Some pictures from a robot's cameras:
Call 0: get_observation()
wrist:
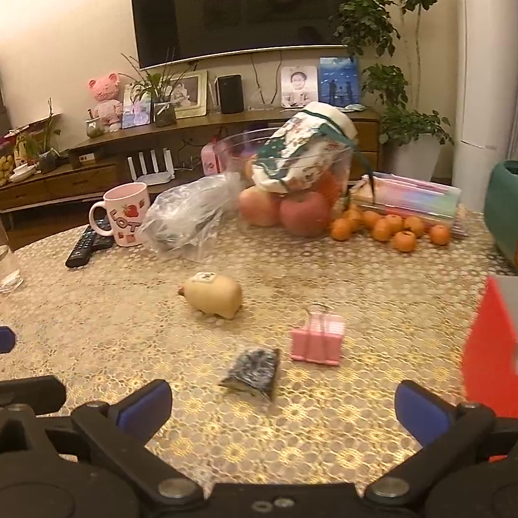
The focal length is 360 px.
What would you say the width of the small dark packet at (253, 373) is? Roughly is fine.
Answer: 4 cm
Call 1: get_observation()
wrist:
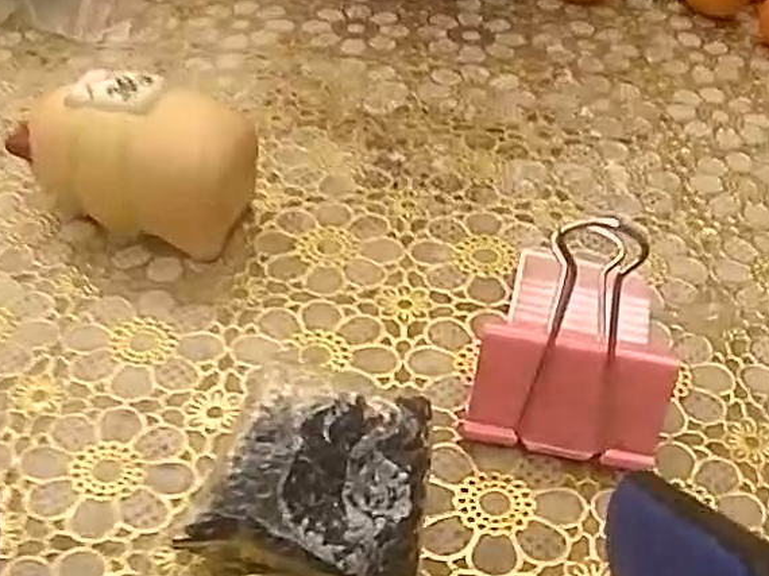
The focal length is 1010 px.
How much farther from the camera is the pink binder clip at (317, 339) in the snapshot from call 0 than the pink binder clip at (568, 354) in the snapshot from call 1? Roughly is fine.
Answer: 12 cm
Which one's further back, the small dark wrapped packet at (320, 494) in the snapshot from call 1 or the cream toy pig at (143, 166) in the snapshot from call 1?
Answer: the cream toy pig
